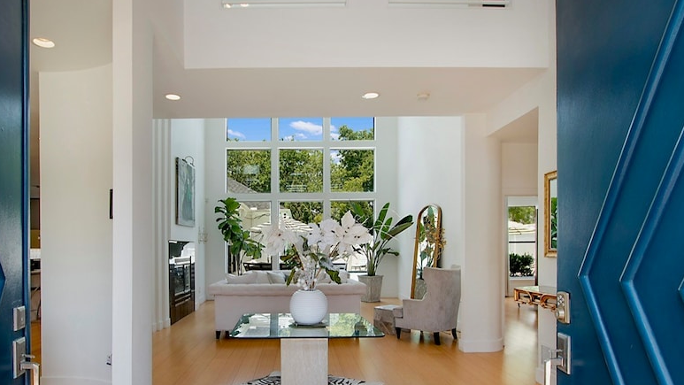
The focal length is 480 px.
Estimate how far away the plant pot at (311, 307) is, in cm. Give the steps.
Endpoints: (289, 307), (328, 307)
Physical size: about 28.5 cm
Size in the image = 328 - 289 = 39 px
Depth = focal length * physical size / size in the image = 480 * 28.5 / 39 = 350.8 cm
